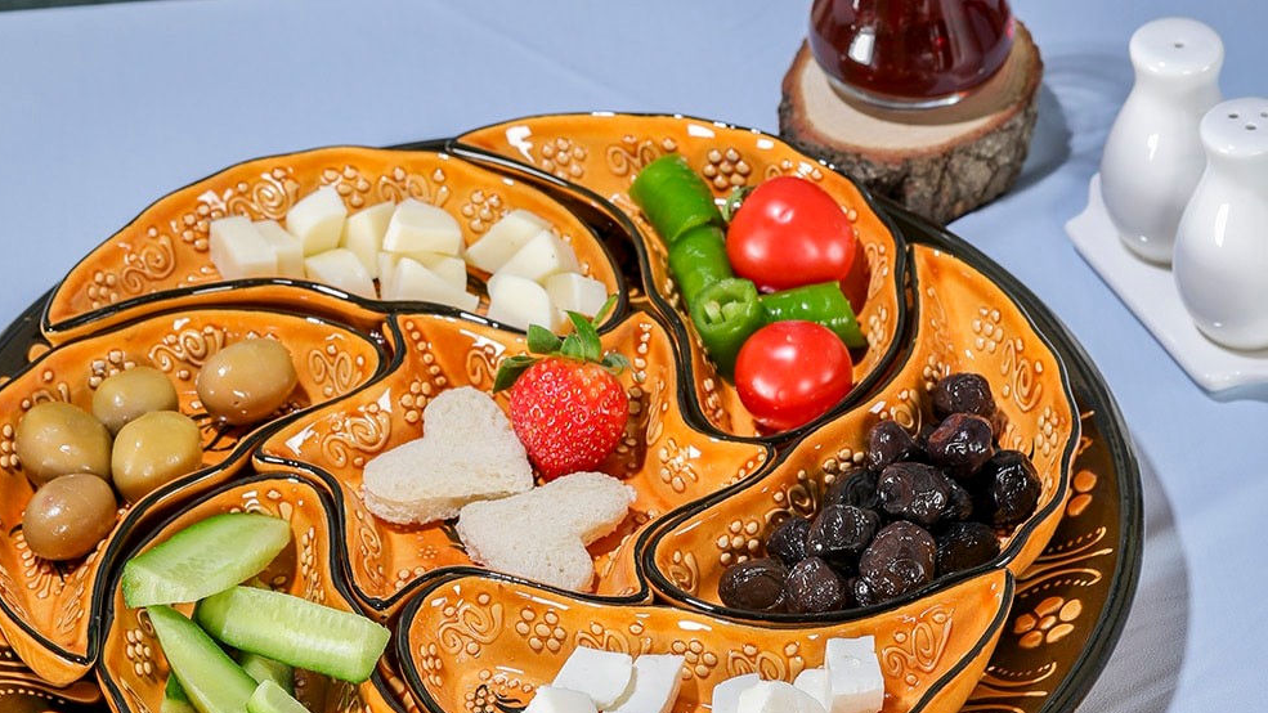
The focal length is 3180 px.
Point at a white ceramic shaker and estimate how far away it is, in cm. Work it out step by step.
Position in the image: (1160, 133)
Opposite edges: (1134, 251), (1183, 19)
Size in pixels = √((1183 - 1134)² + (251 - 19)²) = 237 px
Real size ≈ 7.0 cm
Depth = focal length · real size / size in pixels = 3180 · 7.0 / 237 = 93.9 cm
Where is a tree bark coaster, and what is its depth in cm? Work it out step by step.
Position in the image: (922, 137)
Opposite edges: (780, 133), (1030, 137)
Size in pixels = √((1030 - 780)² + (137 - 133)²) = 250 px
Real size ≈ 7.9 cm
Depth = focal length · real size / size in pixels = 3180 · 7.9 / 250 = 100.5 cm
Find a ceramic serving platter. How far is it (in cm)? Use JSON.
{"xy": [644, 588], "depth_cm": 83.6}
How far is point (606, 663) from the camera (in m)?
0.804
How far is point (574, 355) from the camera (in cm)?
91.6
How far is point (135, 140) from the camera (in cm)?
107.5
